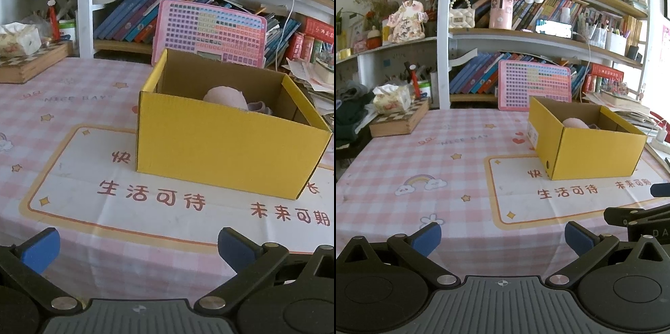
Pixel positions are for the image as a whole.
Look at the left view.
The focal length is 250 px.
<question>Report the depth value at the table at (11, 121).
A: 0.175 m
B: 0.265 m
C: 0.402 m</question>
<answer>C</answer>
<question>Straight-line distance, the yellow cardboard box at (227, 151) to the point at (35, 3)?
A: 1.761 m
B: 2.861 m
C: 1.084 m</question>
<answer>C</answer>
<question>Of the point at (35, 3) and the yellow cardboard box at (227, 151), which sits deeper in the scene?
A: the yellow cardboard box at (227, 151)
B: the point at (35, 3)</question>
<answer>B</answer>
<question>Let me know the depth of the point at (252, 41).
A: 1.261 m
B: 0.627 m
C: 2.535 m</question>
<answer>B</answer>
